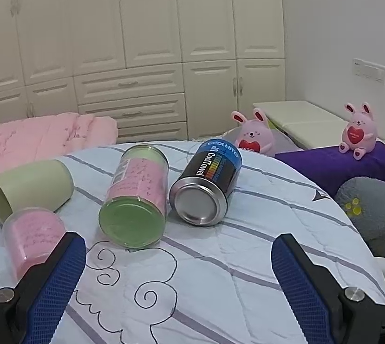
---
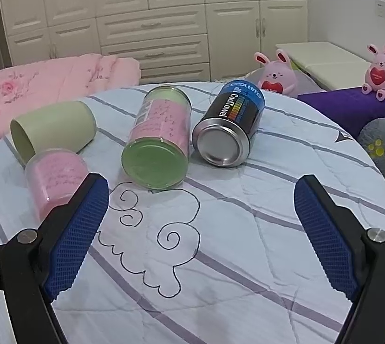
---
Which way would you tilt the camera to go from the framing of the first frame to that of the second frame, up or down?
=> down
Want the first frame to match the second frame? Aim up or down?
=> down
